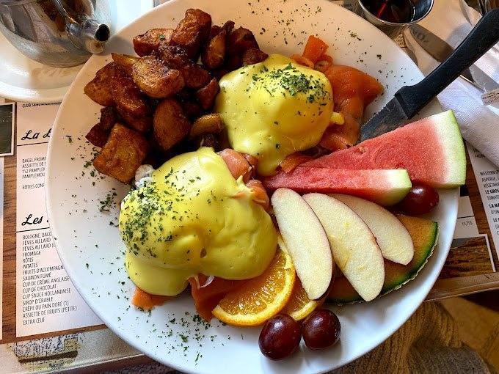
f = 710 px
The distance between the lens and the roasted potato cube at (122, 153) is 47.3 cm.
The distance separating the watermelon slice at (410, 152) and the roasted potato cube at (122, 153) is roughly 19.3 cm.
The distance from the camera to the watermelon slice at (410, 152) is 47.7 cm.
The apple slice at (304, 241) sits 45.4 cm from the camera.
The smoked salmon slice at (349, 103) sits 50.1 cm from the camera.
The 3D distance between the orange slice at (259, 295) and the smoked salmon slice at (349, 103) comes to 15.1 cm.
